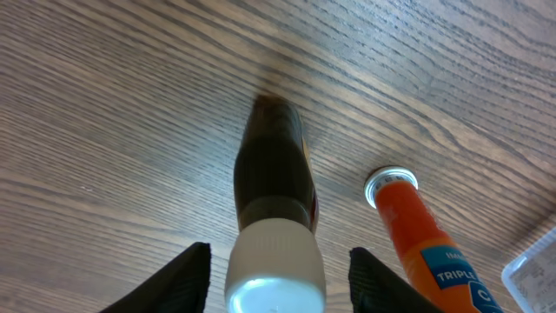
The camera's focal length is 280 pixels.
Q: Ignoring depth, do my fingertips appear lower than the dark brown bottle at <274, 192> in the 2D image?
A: Yes.
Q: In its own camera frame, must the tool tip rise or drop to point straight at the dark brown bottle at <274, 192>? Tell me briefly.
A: Up, in the camera frame.
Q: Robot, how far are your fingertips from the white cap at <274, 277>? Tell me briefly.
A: 25 mm from the fingertips.
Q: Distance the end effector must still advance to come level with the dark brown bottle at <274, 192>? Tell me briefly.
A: About 11 mm along the axis.
